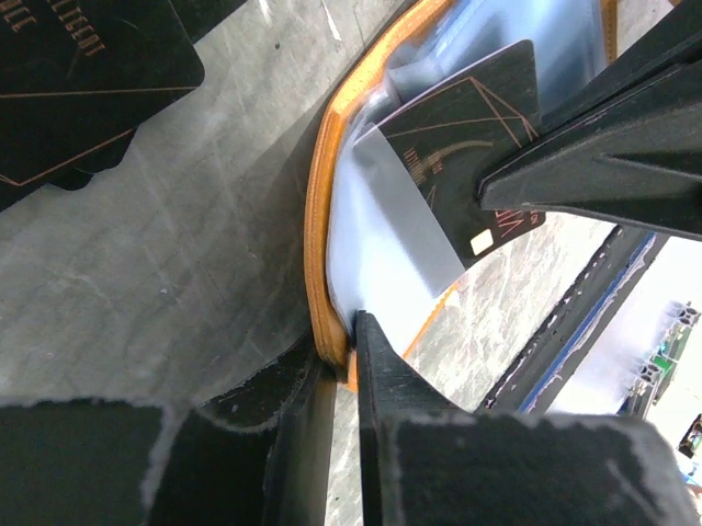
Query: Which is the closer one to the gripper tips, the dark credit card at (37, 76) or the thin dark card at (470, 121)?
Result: The thin dark card
